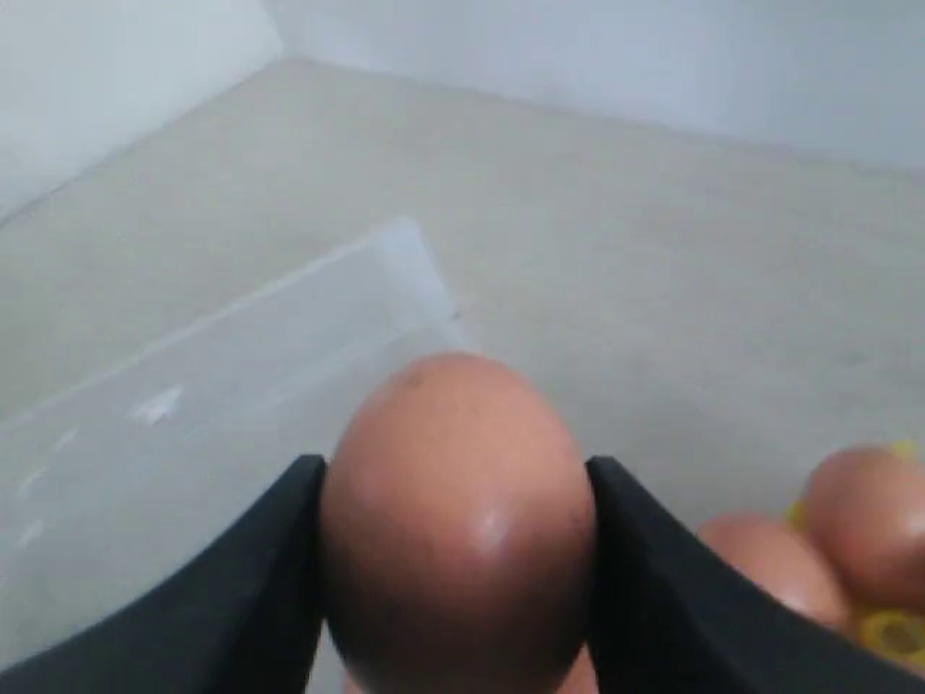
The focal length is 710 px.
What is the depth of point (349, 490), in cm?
9.5
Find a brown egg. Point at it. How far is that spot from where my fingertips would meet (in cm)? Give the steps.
Where the fingertips would meet: at (457, 506), depth ≈ 12.0 cm
Brown egg: at (457, 502), depth ≈ 8.9 cm
Ahead = object depth - fingertip depth = 8.9 - 12.0 = -3.1 cm
Right of the fingertips ≈ 0.0 cm
Down from the fingertips ≈ -0.9 cm
Distance = sqrt(ahead^2 + right^2 + down^2) = sqrt((-3.1)^2 + 0.0^2 + (-0.9)^2) = 3.2 cm
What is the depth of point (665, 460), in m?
0.312
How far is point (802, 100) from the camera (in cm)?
41.9
